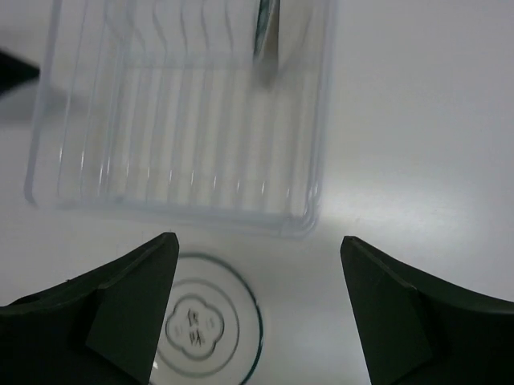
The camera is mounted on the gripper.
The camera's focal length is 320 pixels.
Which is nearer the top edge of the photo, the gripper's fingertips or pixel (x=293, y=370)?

The gripper's fingertips.

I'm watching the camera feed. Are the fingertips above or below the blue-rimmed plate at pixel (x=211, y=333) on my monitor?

Above.

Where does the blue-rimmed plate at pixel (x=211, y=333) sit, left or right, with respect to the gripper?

Left.

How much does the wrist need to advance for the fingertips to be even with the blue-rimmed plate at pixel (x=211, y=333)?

Approximately 4.6 cm.

